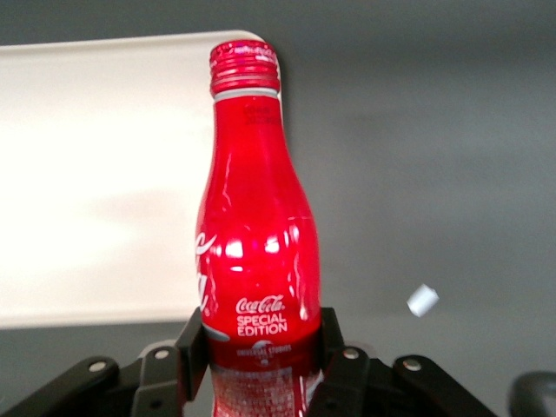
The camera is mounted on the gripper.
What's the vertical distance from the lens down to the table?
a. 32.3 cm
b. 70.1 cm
a
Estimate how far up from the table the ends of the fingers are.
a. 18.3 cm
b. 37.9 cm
a
